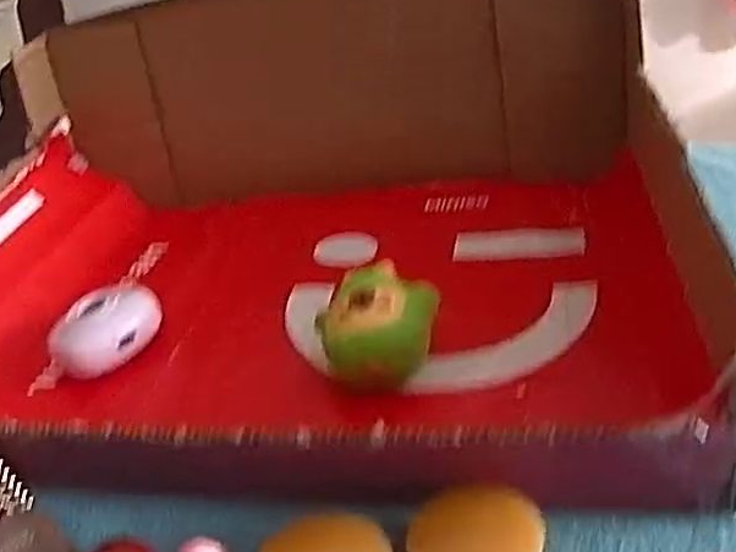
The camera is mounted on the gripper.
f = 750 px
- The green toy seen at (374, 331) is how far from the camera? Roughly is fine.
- Depth: 26 centimetres.
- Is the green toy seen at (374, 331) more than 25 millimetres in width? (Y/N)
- Y.
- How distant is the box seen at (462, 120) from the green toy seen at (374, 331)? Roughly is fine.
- Approximately 20 centimetres.
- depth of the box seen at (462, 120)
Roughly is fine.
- Somewhere near 41 centimetres.
